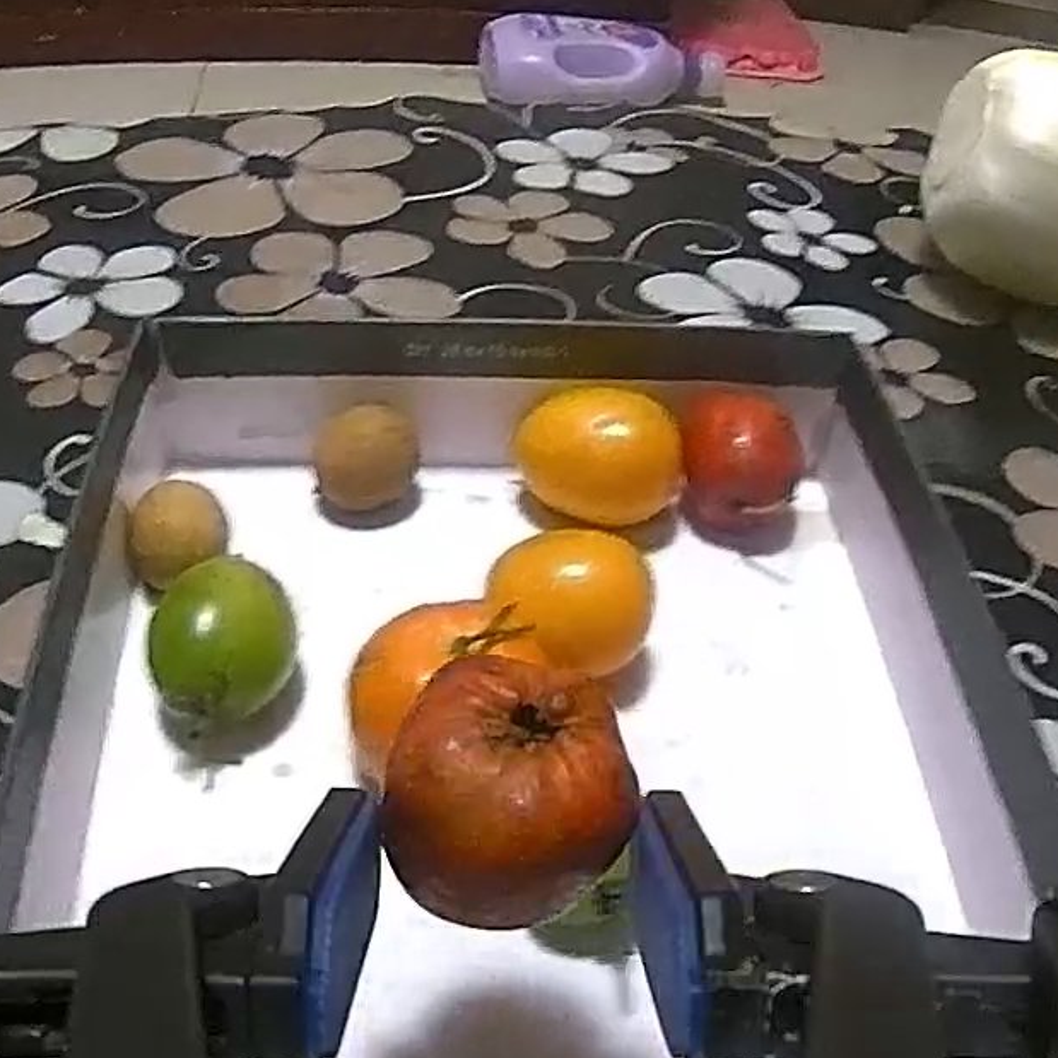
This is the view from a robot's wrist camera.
If the gripper is at the image centre, which way, right or left, must it move in the image to get away from the black-rimmed white tray @ x=939, y=616? left
Sweeping your eyes across from the left edge, would the black-rimmed white tray @ x=939, y=616 be seen before or after the midpoint? after
